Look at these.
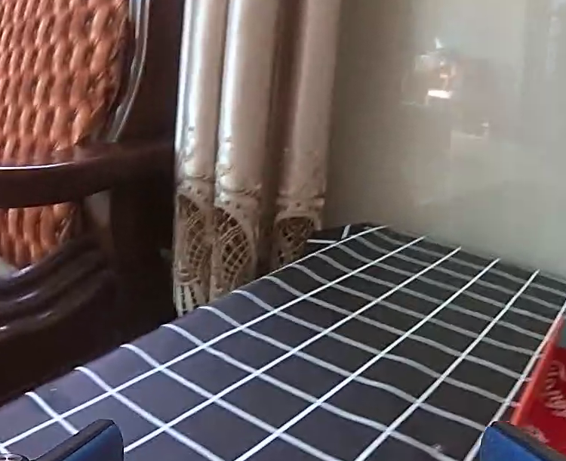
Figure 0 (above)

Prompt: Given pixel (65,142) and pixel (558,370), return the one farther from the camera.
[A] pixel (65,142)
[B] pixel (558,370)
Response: A

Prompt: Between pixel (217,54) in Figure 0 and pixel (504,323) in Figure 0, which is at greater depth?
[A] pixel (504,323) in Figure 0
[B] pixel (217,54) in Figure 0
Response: B

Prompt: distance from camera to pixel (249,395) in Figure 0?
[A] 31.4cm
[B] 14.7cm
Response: A

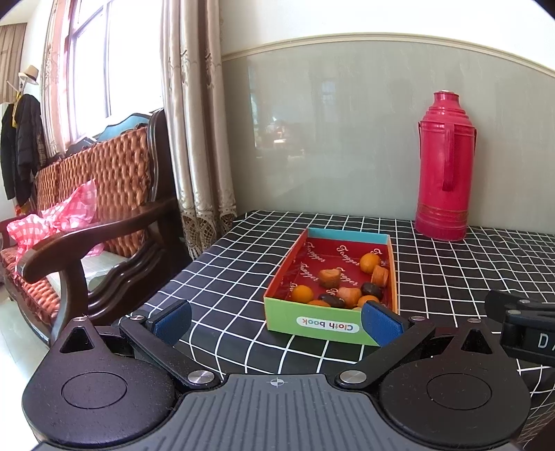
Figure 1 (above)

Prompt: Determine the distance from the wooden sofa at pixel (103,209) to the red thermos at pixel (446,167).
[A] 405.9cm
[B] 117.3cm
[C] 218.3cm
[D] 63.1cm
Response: B

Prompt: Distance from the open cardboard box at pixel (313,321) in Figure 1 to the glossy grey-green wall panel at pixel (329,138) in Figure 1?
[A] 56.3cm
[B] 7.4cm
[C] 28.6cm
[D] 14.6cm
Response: A

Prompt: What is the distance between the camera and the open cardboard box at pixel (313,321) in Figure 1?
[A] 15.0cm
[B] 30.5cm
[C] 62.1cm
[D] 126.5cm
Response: B

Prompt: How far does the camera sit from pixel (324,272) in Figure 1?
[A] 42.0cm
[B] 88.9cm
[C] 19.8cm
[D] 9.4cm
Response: A

